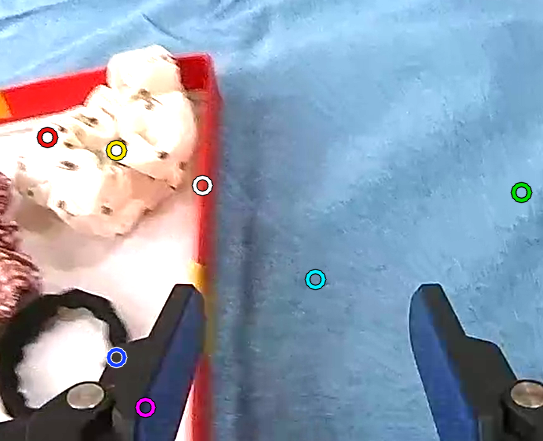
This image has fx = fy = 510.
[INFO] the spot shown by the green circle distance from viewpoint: 19.8 cm
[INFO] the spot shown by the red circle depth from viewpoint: 20.3 cm
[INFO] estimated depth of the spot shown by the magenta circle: 8.0 cm
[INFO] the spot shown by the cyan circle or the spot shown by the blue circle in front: the spot shown by the blue circle
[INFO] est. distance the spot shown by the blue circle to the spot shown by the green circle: 17.6 cm
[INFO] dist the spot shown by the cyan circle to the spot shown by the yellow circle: 9.3 cm
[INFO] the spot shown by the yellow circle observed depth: 19.5 cm
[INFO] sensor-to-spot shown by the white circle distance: 18.3 cm
